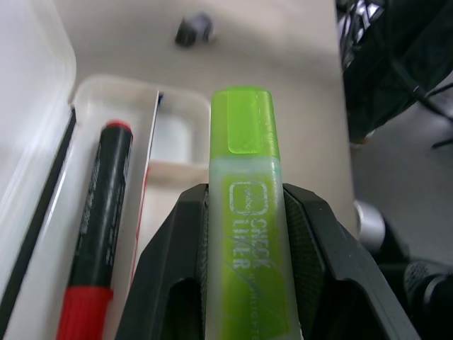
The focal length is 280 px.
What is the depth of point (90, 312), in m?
0.125
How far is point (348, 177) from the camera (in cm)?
22.5
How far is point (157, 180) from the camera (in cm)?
17.3
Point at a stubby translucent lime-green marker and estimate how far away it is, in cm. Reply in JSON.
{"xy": [250, 306], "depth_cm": 7.2}
